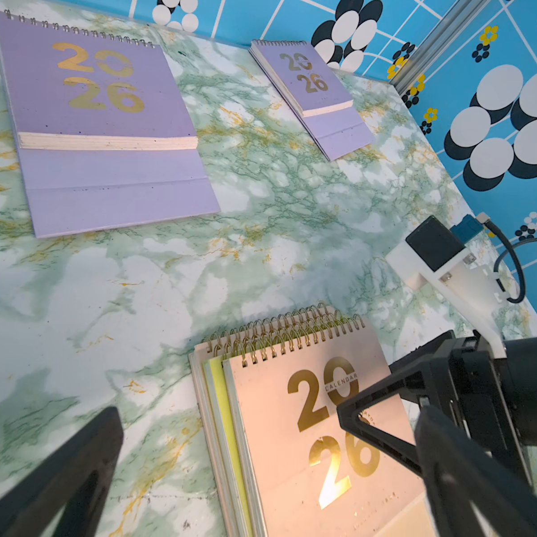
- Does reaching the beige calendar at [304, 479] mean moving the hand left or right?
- right
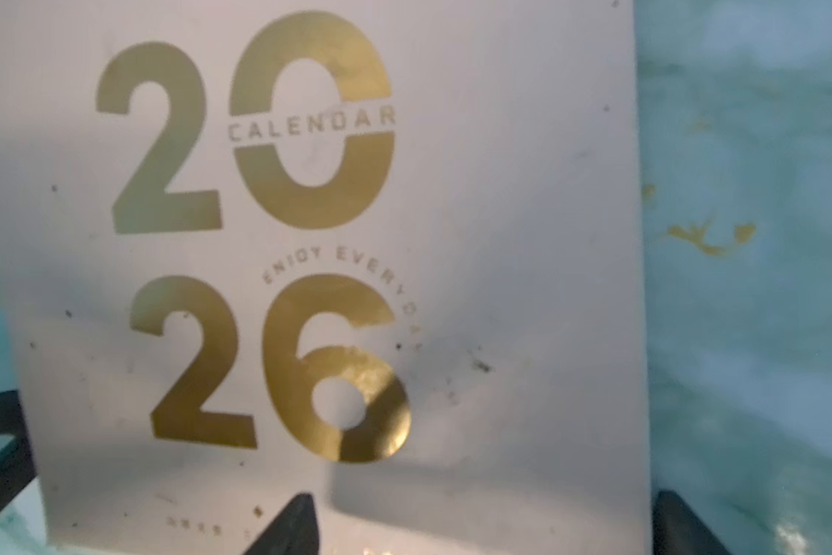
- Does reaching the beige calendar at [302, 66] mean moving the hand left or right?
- left
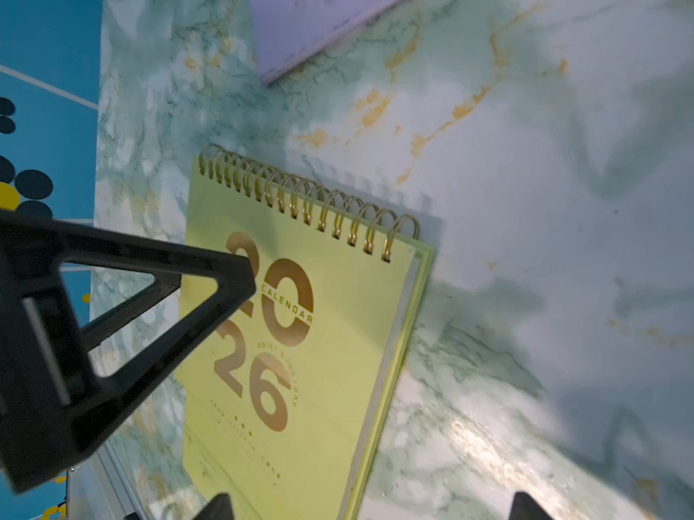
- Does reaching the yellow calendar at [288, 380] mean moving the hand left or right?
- left
